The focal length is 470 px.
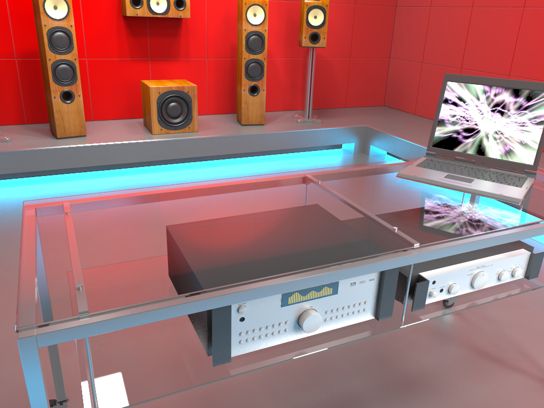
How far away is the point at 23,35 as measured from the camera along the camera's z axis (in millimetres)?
3543

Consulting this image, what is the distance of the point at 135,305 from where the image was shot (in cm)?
76

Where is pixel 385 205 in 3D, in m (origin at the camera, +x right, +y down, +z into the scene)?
(0.29, 0.00, 1.21)

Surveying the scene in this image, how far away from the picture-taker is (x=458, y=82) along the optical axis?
1539 mm

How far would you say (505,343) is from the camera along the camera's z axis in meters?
1.81

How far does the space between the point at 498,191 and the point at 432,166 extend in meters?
0.24

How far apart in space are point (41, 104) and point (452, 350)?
11.4 feet

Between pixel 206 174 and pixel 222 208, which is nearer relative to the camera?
pixel 222 208

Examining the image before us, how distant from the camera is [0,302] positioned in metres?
1.94

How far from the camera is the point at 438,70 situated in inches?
173

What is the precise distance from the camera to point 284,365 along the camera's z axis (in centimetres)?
165

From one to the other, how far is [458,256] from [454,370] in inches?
25.4

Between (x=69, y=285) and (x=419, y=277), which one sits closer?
(x=69, y=285)

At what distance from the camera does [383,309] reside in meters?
1.07

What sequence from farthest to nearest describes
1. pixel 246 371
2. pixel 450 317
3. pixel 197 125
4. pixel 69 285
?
1. pixel 197 125
2. pixel 450 317
3. pixel 246 371
4. pixel 69 285

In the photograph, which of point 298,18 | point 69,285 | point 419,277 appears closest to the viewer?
point 69,285

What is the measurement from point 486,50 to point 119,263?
3.89 meters

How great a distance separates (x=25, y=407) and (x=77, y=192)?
1887 millimetres

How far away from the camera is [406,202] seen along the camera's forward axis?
48.6 inches

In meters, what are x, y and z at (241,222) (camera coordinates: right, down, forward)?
(-0.07, 0.04, 1.08)

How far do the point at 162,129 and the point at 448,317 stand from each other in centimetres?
251

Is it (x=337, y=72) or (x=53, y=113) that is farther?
(x=337, y=72)

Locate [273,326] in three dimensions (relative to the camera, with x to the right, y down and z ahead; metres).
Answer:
(0.00, 0.25, 0.96)
